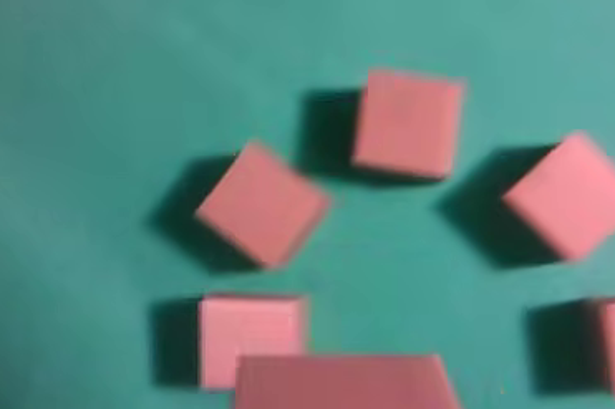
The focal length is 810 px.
the cube @ (576,197) aperture needed: 3.1 centimeters.
depth to the cube @ (576,197): 24.8 centimeters.
